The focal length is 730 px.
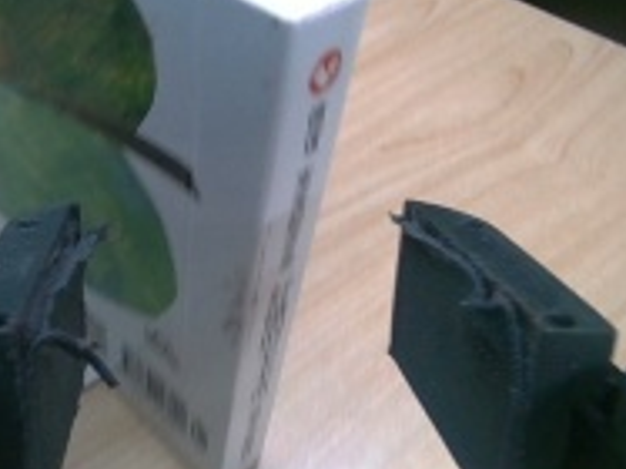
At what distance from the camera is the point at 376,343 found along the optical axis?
22.2 cm

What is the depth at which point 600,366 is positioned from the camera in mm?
76

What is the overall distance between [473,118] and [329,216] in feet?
0.31

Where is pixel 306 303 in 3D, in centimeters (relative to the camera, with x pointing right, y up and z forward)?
(-0.3, -2.1, 22.7)

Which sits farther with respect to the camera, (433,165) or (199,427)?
(433,165)

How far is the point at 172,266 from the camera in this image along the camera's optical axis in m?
0.14

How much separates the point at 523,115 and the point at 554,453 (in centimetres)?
26.4

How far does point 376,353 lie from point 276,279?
94mm

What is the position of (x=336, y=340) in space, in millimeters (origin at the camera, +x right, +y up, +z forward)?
(6, -31, 220)

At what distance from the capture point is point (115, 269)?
156 millimetres

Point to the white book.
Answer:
[189, 152]

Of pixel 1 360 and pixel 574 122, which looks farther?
pixel 574 122

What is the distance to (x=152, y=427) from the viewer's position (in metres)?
0.18

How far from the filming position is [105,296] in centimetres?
16.5

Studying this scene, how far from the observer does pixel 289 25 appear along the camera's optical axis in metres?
0.07

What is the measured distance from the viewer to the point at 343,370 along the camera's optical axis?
8.37 inches

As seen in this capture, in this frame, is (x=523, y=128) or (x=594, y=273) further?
(x=523, y=128)
